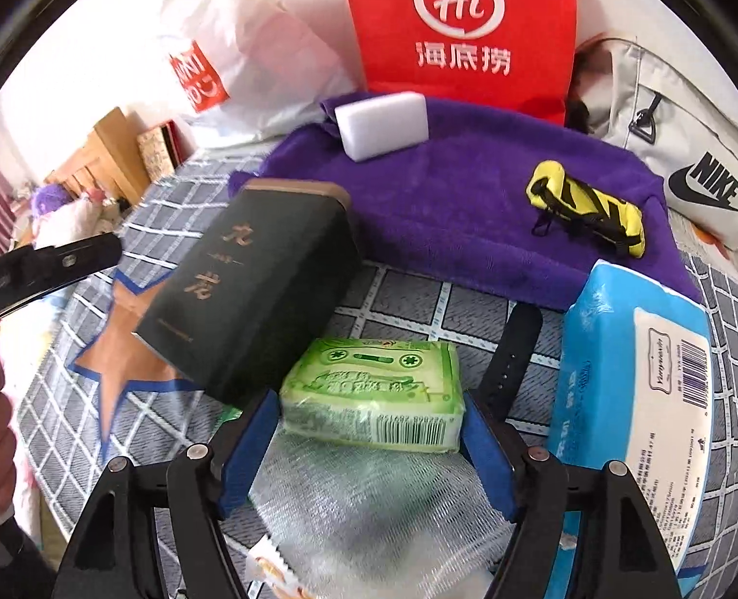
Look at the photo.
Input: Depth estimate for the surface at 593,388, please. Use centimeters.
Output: I'd say 8.7 centimeters.
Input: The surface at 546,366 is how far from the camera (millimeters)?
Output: The depth is 143 millimeters.
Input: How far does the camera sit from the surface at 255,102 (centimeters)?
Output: Maybe 26.0 centimeters.
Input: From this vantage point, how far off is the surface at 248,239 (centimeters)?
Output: 13.7 centimeters.
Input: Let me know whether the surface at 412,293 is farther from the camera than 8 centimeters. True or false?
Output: True
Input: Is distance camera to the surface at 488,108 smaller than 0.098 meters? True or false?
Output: False
